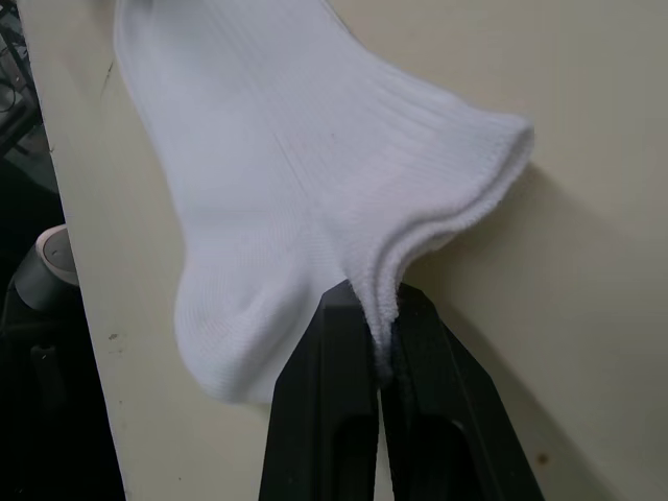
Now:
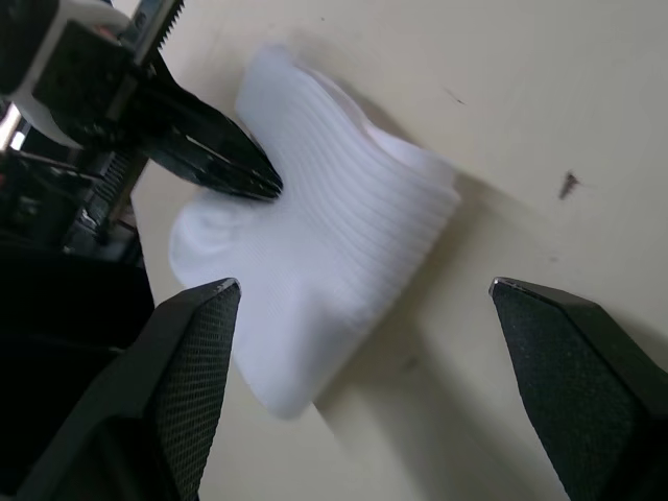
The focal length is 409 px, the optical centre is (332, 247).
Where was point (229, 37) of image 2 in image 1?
out of view
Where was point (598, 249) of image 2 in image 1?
[444, 30]
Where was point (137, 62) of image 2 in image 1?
out of view
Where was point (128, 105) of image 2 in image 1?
out of view
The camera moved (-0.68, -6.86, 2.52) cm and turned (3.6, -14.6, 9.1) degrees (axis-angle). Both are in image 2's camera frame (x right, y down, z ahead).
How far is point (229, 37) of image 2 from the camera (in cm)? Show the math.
In image 1: out of view, so can't triangulate
Estimated depth ≈ 26.9 cm
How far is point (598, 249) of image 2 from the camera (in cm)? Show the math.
In image 1: (444, 30)
Lens distortion: small
Without the rotation = (444, 30) rotated by (-3.6, 14.6, -9.1) degrees = (522, 19)
Shift in y = 19 - 249 = -230 px
Pixels from centre = 19 - 247 = -228 px
Depth = (focal length * move down - pixels from centre * move ahead) / shift = (409 * (-6.86) - (-228) * 2.52) / (-230) = (-2805.74 - (-574.56)) / (-230) = -2231.18 / (-230) = 9.7 cm
